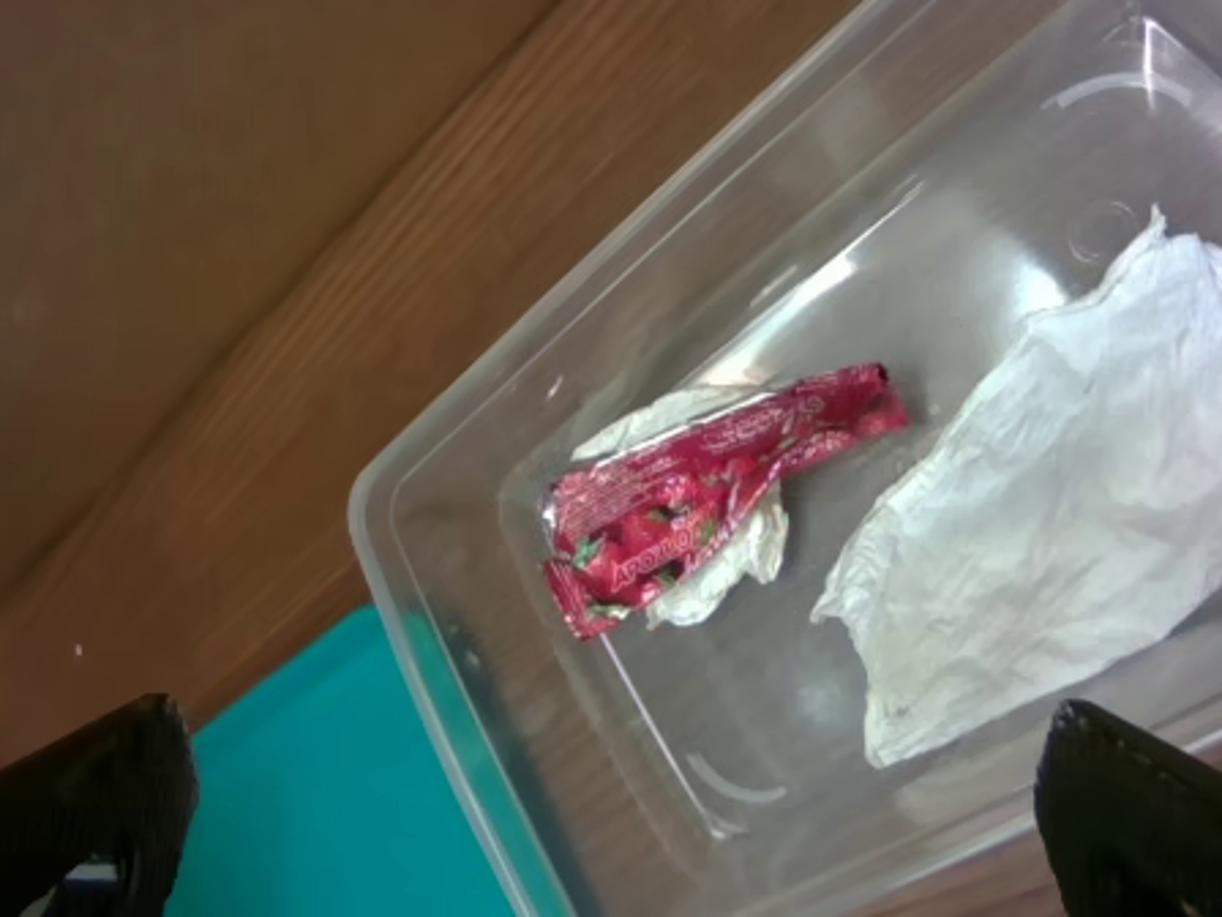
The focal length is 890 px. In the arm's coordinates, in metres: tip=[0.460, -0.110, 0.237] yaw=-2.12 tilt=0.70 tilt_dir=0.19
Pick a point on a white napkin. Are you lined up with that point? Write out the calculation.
White napkin: pixel (1174, 402)
Going straight down, the gripper lands at: (954, 572)
Error right in the image ≈ 0.064 m
Error up in the image ≈ 0.053 m
Image right, in the arm's axes = (cos(yaw), sin(yaw)) = (cos(-2.12), sin(-2.12)) = (-0.522, -0.853)
Image up, in the arm's axes = (-sin(yaw), cos(yaw)) = (0.853, -0.522)
Move = error right × image right + error up × image up = 0.064 × (-0.522, -0.853) + 0.053 × (0.853, -0.522) = (0.012, -0.082) m
New position = tip + move = (0.460, -0.110) + (0.012, -0.082) = (0.472, -0.192) m
Length of the move = √(0.012² + (-0.082)²) = 0.083 m
Lined up (within 0.02 m)? 0.083 ≥ 0.02, so no
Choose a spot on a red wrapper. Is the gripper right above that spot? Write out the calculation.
Red wrapper: pixel (653, 508)
Going straight down, the gripper lands at: (954, 572)
Error right in the image ≈ -0.097 m
Error up in the image ≈ 0.019 m
Image right, in the arm's axes = (cos(yaw), sin(yaw)) = (cos(-2.12), sin(-2.12)) = (-0.522, -0.853)
Image up, in the arm's axes = (-sin(yaw), cos(yaw)) = (0.853, -0.522)
Move = error right × image right + error up × image up = -0.097 × (-0.522, -0.853) + 0.019 × (0.853, -0.522) = (0.067, 0.073) m
New position = tip + move = (0.460, -0.110) + (0.067, 0.073) = (0.527, -0.037) m
Length of the move = √(0.067² + 0.073²) = 0.099 m
Lined up (within 0.02 m)? 0.099 ≥ 0.02, so no
